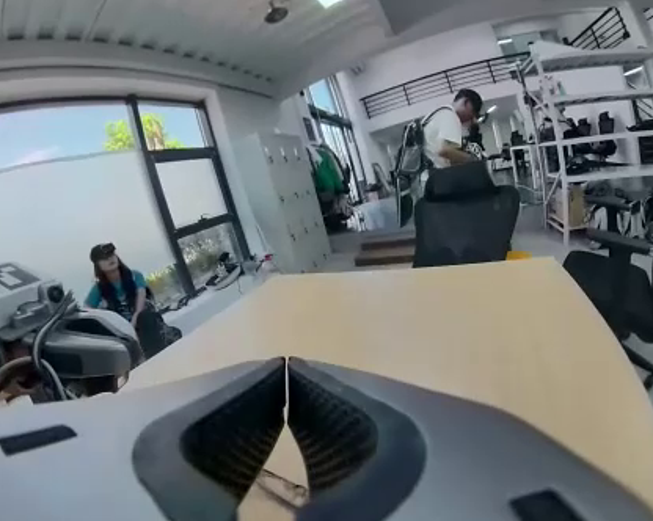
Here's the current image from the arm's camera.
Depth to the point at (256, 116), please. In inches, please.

Approximately 112.0 inches.

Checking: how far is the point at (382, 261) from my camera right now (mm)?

Approximately 2838 millimetres.

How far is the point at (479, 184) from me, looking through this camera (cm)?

Approximately 97.7 centimetres.

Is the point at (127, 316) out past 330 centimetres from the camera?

No.

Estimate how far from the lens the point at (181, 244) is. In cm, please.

Approximately 218.2 centimetres.

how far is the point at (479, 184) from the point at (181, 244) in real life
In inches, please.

Approximately 98.9 inches.

